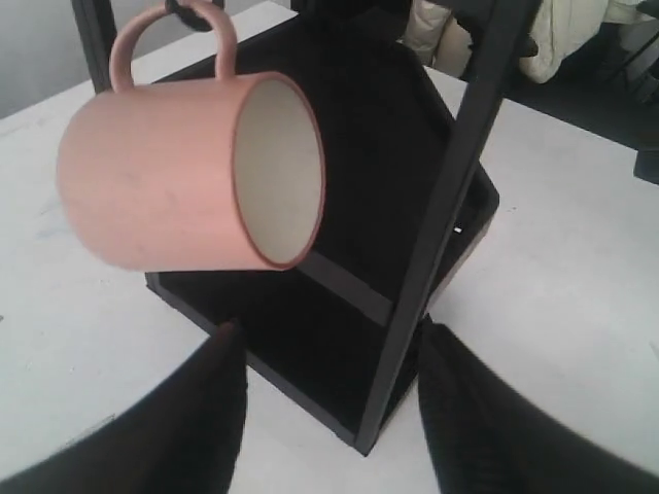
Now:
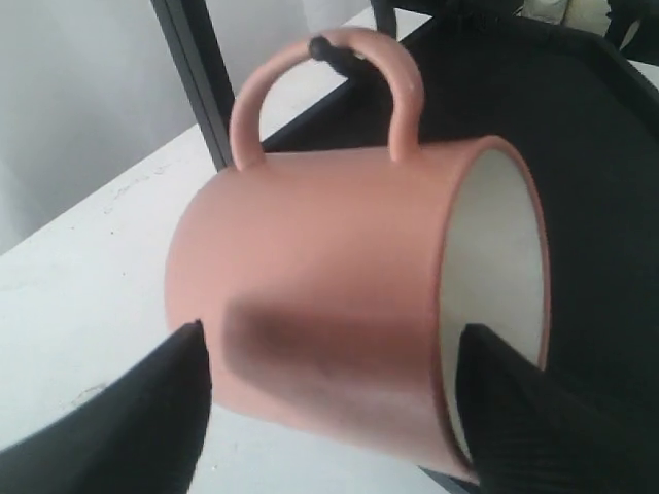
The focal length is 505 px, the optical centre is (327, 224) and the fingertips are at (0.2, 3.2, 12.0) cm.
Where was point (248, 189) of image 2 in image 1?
[120, 104]
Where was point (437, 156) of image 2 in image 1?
[242, 78]
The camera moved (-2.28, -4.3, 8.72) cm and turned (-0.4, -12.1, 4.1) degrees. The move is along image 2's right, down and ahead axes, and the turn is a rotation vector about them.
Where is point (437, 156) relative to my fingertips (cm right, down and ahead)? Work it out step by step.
In image 1: (242, 78)
Lens distortion: small
With the camera's turn undone = (242, 78) rotated by (0.4, 12.1, -4.1) degrees = (339, 79)
Disparity in x = 339 - 437 = -98 px
Pixels from centre = 339 - 327 = 12 px
Depth = (focal length * move right - pixels from centre * move ahead) / disparity = (505 * (-2.28) - 12 * 8.72) / (-98) = (-1151.4 - 104.64) / (-98) = -1256.04 / (-98) = 12.8 cm
Right of the camera = (x - centre x) * depth / focal length = (437 - 327) * 12.8 / 505 = 2.8 cm
Down from the camera = (y - centre y) * depth / focal length = (156 - 224) * 12.8 / 505 = -1.7 cm
From the fingertips = (right, down, depth) - fingertips = (2.8, -1.7, 12.8) - (0.2, 3.2, 12.0) = (2.6, -4.9, 0.8) cm
Between the fingers? no
